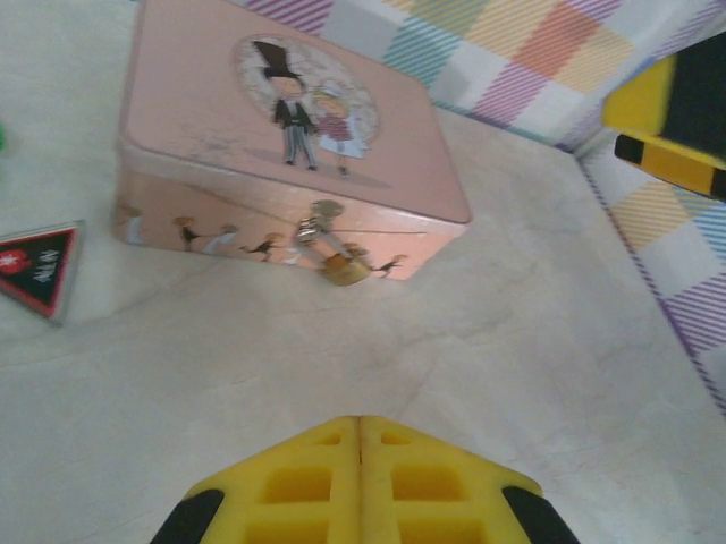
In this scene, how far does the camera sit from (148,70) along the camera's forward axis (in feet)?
0.841

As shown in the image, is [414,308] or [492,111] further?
[492,111]

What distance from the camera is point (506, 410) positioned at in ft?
1.221

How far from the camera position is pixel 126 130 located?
0.229 meters

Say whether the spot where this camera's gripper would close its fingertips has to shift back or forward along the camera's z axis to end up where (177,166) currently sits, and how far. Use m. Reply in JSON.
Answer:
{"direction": "forward", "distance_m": 0.145}

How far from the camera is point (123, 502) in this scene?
0.710 feet

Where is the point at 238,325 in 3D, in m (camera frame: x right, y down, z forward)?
(-0.078, 0.035, 0.295)

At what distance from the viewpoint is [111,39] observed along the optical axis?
376 mm

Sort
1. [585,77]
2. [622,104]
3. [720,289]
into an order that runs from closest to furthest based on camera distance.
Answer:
[622,104], [720,289], [585,77]

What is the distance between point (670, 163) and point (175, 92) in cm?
31.3

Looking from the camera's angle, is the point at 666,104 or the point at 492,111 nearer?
the point at 666,104

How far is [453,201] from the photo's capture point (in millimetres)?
341

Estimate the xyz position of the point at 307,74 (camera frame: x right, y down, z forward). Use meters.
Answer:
(-0.037, -0.151, 0.335)

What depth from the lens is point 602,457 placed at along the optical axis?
0.398m

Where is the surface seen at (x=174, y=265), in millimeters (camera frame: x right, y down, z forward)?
(-121, -5, 295)

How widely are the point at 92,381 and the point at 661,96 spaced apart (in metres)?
0.311

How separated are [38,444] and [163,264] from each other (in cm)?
12.2

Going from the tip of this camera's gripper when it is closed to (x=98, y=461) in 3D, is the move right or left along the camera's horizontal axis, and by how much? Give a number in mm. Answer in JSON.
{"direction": "left", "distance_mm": 130}

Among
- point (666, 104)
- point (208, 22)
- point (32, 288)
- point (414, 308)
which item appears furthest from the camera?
point (414, 308)

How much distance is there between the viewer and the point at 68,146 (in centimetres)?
30.3

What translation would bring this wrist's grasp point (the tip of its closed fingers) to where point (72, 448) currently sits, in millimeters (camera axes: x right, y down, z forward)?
(-142, 51, 125)

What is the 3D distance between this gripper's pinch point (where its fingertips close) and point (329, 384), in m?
0.217

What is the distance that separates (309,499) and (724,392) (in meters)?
0.742

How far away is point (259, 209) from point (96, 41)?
9.23 inches

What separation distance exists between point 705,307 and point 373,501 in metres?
0.749

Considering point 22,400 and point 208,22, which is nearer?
point 22,400

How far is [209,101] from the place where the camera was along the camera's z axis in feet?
0.878
